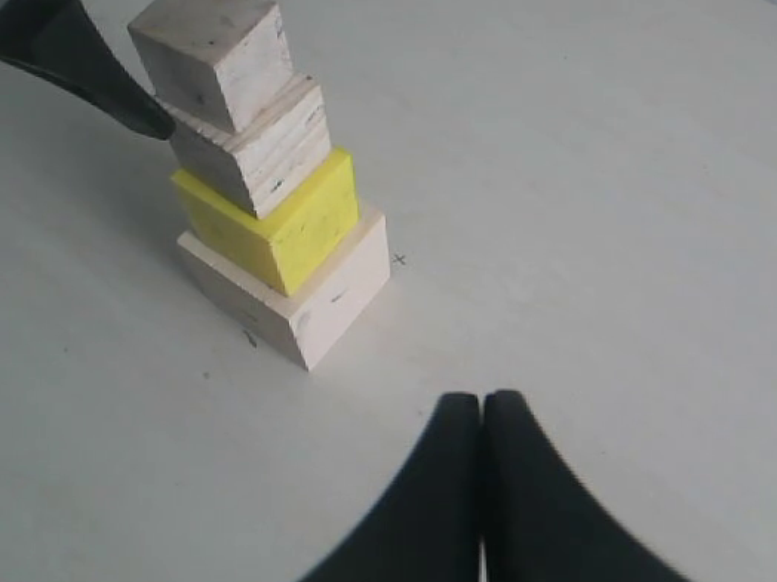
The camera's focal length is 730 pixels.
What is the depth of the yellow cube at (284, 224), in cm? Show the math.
True size ≈ 8.2 cm
Opposite edges: (200, 236), (358, 215)
Size in pixels = sqrt((358 - 200)^2 + (236 - 215)^2) = 159 px
Distance from the camera = focal length * true size / size in pixels = 730 * 8.2 / 159 = 37.6 cm
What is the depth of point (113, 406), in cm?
43.4
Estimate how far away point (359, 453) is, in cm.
42.7
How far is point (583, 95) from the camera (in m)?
0.573
